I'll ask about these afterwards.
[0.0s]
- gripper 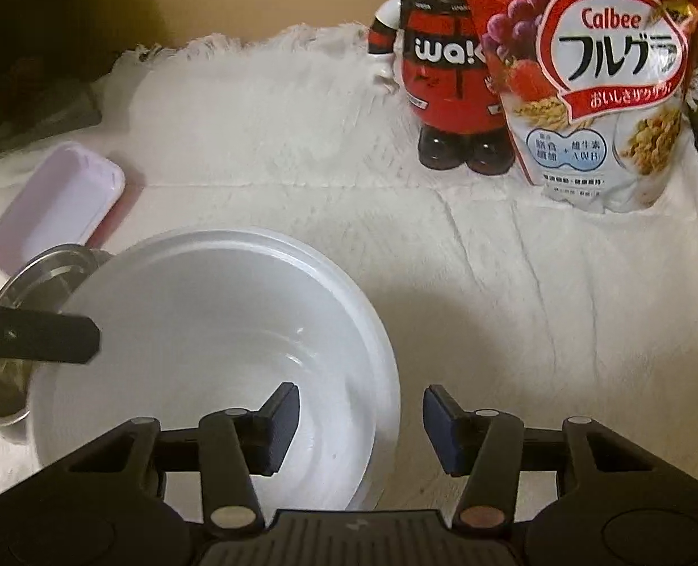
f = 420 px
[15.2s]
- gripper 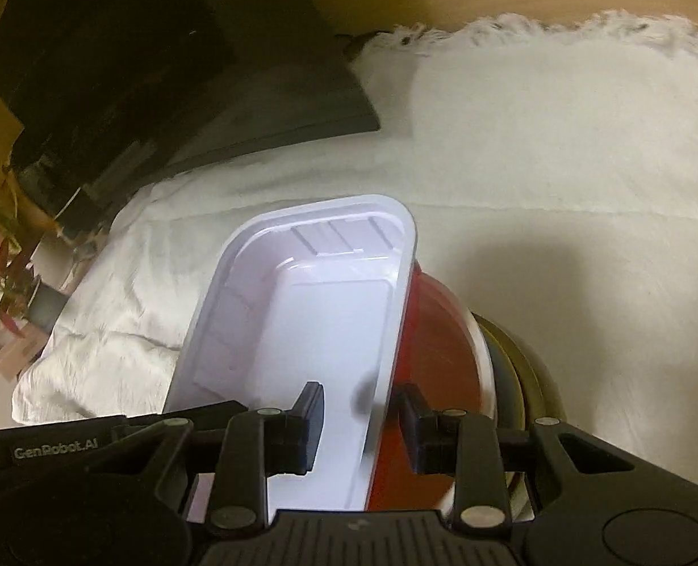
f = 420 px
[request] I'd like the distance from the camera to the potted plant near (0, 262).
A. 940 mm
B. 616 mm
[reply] B
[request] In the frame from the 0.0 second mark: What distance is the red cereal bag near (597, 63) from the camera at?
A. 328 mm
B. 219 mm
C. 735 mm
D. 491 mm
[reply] B
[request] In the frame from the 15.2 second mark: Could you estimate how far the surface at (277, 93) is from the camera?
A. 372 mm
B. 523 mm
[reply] A
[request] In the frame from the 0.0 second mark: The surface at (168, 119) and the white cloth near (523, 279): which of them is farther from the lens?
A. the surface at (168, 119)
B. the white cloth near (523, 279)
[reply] A
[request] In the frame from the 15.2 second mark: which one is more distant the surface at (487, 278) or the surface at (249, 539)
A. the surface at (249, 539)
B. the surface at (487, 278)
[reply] B
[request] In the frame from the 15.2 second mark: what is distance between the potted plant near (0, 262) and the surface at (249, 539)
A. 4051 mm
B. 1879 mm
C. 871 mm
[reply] C
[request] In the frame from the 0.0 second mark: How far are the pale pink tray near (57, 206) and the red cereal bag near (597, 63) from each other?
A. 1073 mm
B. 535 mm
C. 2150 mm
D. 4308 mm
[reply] B
